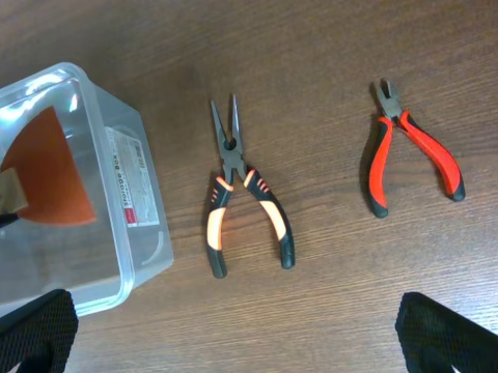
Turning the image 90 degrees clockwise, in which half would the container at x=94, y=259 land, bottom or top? top
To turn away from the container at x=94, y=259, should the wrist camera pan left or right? right
